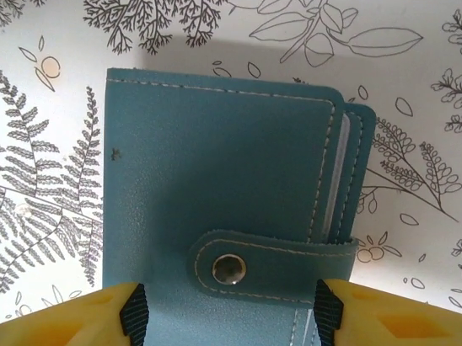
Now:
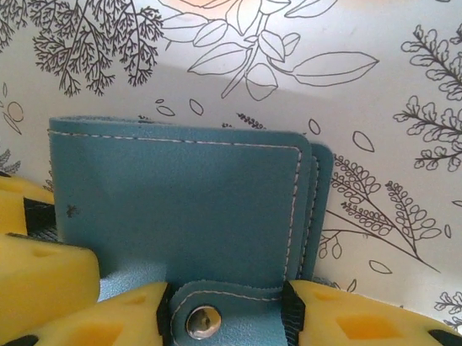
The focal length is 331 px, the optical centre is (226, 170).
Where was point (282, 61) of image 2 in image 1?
[340, 33]
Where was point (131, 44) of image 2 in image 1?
[193, 6]
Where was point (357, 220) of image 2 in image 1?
[392, 177]
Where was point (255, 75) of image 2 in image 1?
[314, 43]
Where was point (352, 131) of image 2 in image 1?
[395, 97]
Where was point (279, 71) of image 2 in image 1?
[336, 41]
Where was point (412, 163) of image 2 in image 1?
[443, 126]
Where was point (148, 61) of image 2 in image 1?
[210, 24]
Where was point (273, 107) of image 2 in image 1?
[327, 73]
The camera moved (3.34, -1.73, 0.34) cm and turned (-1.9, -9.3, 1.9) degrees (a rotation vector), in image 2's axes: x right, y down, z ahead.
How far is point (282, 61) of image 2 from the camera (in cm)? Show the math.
In image 1: (340, 33)
Lens distortion: small
Corrected for the turn = (340, 33) rotated by (1.9, 9.3, -1.9) degrees = (401, 4)
Shift in x = 401 − 282 = 119 px
Pixels from centre = 401 − 226 = 175 px
Depth = (focal length × move right − pixels from centre × move ahead) ÷ shift = (331 × 3.34 − 175 × 0.34) ÷ 119 = (1105.54 − 59.5) ÷ 119 = 1046.04 ÷ 119 = 8.8 cm
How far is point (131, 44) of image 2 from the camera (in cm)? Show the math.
In image 1: (193, 6)
Lens distortion: small
Corrected for the turn = (193, 6) rotated by (1.9, 9.3, -1.9) degrees = (241, -7)
Shift in x = 241 − 131 = 110 px
Pixels from centre = 241 − 226 = 15 px
Depth = (focal length × move right − pixels from centre × move ahead) ÷ shift = (331 × 3.34 − 15 × 0.34) ÷ 110 = (1105.54 − 5.1) ÷ 110 = 1100.44 ÷ 110 = 10.0 cm
